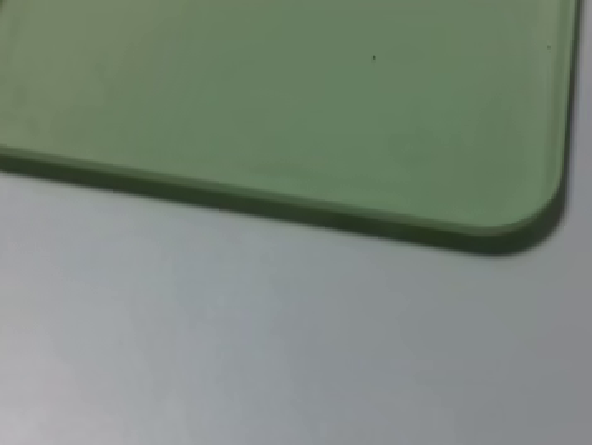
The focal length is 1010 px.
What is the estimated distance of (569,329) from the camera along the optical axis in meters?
0.39

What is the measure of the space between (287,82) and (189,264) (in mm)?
100

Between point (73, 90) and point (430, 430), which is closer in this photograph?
point (430, 430)

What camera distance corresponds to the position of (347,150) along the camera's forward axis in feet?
1.41

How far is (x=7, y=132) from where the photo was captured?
43.6cm

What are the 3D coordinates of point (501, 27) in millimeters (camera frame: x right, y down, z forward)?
(96, -91, 468)

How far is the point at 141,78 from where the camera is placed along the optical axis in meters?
0.45

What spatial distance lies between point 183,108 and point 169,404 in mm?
135

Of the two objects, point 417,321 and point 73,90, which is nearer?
point 417,321

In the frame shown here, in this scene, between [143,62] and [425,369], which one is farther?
[143,62]

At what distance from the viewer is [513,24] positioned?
18.47 inches

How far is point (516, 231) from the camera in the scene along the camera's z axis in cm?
41.3

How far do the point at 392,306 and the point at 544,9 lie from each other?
6.85 inches

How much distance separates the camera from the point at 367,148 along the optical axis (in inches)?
16.99

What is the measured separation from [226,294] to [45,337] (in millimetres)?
70

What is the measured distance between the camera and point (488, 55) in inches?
18.06

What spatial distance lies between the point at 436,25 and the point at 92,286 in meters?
0.20

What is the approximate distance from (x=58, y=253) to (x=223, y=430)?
10.1 cm

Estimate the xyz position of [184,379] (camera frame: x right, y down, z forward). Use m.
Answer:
(-0.042, 0.059, 0.380)

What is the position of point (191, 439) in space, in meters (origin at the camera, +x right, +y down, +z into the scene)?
(-0.038, 0.079, 0.368)

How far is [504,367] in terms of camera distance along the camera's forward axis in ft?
1.25
